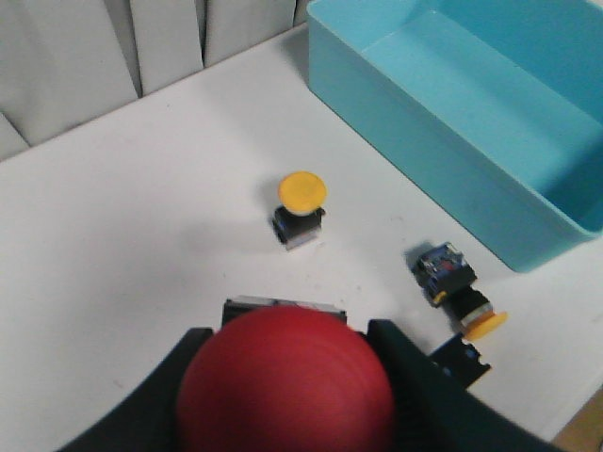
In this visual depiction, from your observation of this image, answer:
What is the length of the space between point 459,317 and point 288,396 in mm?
346

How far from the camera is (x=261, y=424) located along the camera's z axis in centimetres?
7.8

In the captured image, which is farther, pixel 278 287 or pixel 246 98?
pixel 246 98

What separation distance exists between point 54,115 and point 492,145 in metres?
0.448

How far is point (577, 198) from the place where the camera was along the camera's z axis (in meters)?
0.471

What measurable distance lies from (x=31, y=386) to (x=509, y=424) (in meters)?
0.393

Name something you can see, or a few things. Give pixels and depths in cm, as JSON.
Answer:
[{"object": "red button", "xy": [285, 381], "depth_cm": 8.1}]

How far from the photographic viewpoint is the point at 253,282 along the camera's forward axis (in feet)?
1.382

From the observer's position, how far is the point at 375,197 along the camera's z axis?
1.538 feet

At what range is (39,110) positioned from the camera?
44.4 centimetres

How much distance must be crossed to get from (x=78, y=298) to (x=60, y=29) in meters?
0.221

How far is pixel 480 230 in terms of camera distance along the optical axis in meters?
0.439

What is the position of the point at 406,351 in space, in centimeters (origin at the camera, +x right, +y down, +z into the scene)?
(2.1, 2.9, 9.4)

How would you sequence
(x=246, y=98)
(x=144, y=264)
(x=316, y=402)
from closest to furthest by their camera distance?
(x=316, y=402) < (x=144, y=264) < (x=246, y=98)

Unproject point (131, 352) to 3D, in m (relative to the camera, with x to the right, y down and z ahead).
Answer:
(-0.139, 0.119, 0.383)

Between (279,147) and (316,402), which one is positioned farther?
(279,147)

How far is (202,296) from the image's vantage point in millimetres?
411

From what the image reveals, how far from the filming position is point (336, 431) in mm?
80
